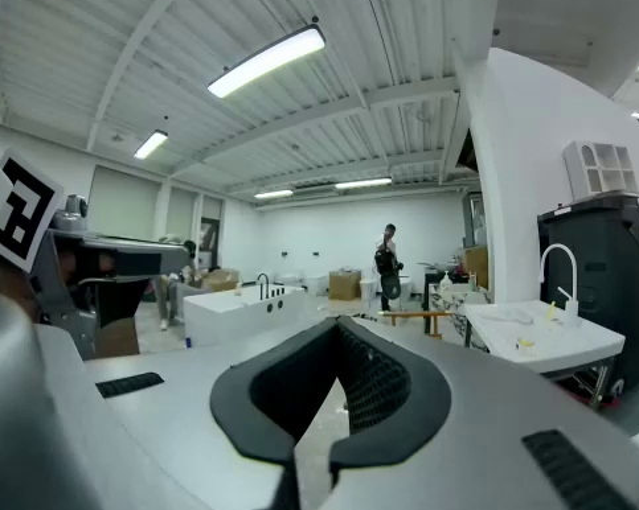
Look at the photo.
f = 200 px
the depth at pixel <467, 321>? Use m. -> 0.96 m
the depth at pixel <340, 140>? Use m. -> 2.79 m
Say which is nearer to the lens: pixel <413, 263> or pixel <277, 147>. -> Pixel <277, 147>
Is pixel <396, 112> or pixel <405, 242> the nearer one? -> Pixel <396, 112>
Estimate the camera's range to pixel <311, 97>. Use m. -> 1.85 m
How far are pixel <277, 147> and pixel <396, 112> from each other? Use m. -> 2.01 m
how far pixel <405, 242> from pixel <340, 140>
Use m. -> 2.84 m
